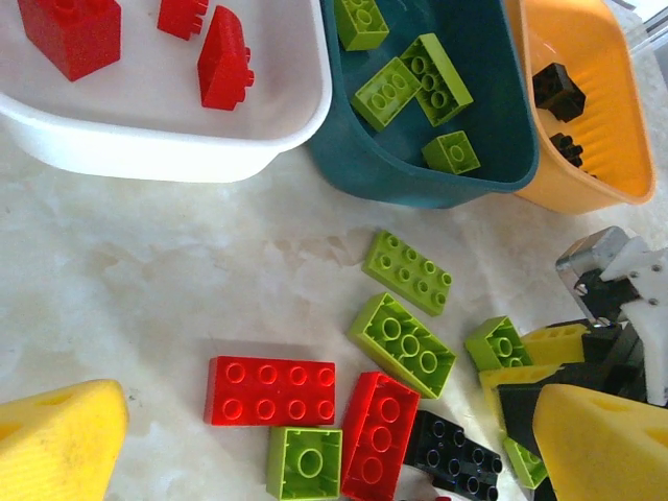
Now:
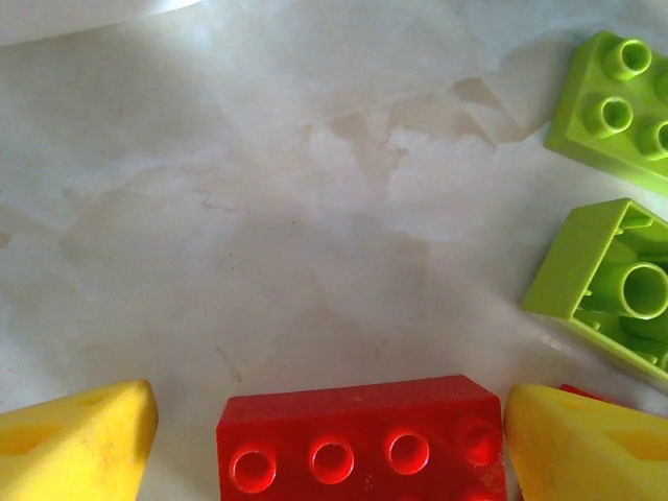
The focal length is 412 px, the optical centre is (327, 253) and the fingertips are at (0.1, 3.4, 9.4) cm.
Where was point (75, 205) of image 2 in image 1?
[153, 252]
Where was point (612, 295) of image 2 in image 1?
[379, 329]
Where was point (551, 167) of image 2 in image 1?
[363, 279]
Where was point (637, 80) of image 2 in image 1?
[395, 250]
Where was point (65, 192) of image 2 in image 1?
[150, 245]
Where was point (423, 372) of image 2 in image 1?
[302, 358]
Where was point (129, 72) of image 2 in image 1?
[190, 201]
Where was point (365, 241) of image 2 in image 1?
[283, 295]
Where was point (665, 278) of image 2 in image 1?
[397, 323]
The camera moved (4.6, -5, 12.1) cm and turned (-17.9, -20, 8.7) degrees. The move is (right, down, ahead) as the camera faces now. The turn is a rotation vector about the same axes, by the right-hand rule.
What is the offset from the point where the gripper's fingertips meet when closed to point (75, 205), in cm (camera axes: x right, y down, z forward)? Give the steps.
Same point in image 1: (153, 252)
Lens distortion: small
Without the rotation = (153, 252) rotated by (17.9, 20, -8.7) degrees = (295, 139)
Disparity in x = 295 - 75 = 220 px
Pixels from centre = 295 - 327 = -32 px
Depth = (focal length * move right - pixels from centre * move ahead) / disparity = (412 * 4.6 - (-32) * 12.1) / 220 = (1895.2 - (-387.2)) / 220 = 2282.4 / 220 = 10.4 cm
Right of the camera = (x - centre x) * depth / focal length = (75 - 327) * 10.4 / 412 = -6.4 cm
Down from the camera = (y - centre y) * depth / focal length = (205 - 253) * 10.4 / 412 = -1.2 cm
From the fingertips = (right, down, depth) - fingertips = (-6.4, -1.2, 10.4) - (0.1, 3.4, 9.4) = (-6.5, -4.6, 1.0) cm
Between the fingers? no
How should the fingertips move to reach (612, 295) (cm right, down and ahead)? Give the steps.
Same point in image 1: (379, 329)
Lens distortion: small
Without the rotation = (379, 329) rotated by (17.9, 20, -8.7) degrees = (541, 178)
Disparity in y = 178 - 295 = -117 px
Pixels from centre = 178 - 253 = -75 px
Depth = (focal length * move down - pixels from centre * move ahead) / disparity = (412 * (-5) - (-75) * 12.1) / (-117) = (-2060 - (-907.5)) / (-117) = -1152.5 / (-117) = 9.9 cm
Right of the camera = (x - centre x) * depth / focal length = (612 - 327) * 9.9 / 412 = 6.8 cm
Down from the camera = (y - centre y) * depth / focal length = (295 - 253) * 9.9 / 412 = 1.0 cm
From the fingertips = (right, down, depth) - fingertips = (6.8, 1.0, 9.9) - (0.1, 3.4, 9.4) = (6.7, -2.4, 0.5) cm
Between the fingers? no
